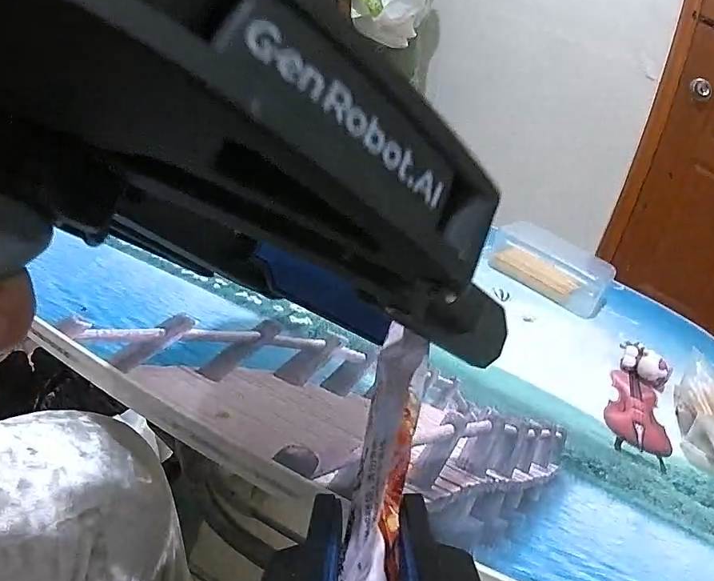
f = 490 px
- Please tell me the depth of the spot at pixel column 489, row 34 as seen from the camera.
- 143.5 cm, roughly.
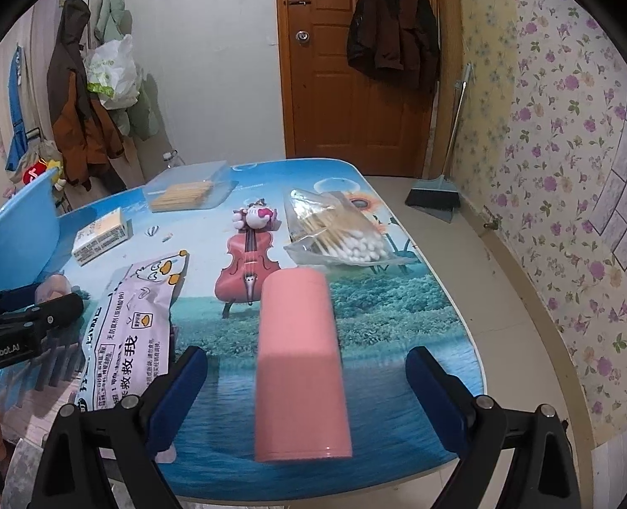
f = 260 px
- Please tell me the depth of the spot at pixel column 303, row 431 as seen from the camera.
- 6.6 cm, roughly.
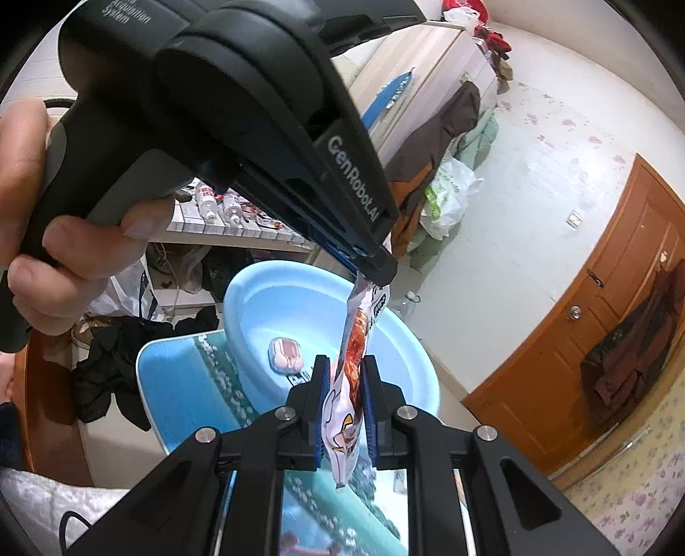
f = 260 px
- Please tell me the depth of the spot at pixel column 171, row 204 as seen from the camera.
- 6.8 cm, roughly.
